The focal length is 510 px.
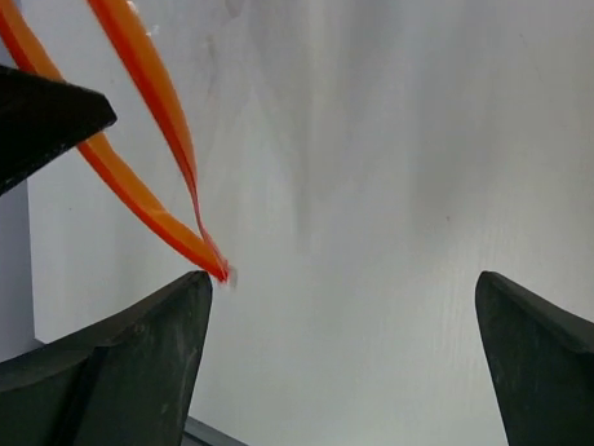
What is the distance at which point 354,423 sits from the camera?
35.8 centimetres

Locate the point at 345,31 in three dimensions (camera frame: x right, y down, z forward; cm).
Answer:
(3.2, -12.6, 32.9)

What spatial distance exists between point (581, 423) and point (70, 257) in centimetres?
57.7

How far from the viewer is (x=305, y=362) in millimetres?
381

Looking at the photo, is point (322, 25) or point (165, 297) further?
point (322, 25)

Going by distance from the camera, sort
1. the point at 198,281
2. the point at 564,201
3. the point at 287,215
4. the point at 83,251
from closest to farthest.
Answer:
the point at 198,281
the point at 564,201
the point at 287,215
the point at 83,251

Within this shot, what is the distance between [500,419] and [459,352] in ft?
0.148

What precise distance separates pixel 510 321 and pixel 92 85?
0.501 metres

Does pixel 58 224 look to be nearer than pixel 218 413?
No

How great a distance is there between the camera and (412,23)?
0.981 feet

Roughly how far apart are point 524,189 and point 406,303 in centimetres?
10.4

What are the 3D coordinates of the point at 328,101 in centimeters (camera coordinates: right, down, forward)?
(2.2, -8.3, 34.3)

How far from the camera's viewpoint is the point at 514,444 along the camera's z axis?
11.6 centimetres

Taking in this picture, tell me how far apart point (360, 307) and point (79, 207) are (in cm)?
35.2

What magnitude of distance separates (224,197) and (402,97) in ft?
0.570

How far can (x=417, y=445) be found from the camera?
32.7cm

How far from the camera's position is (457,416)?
0.307 meters

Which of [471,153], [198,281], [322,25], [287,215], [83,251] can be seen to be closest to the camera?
[198,281]

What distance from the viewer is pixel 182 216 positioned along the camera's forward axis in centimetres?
44.9

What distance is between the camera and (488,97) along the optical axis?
0.275 metres

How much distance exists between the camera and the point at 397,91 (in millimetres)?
310

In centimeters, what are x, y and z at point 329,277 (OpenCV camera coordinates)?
(2.4, 3.8, 35.8)
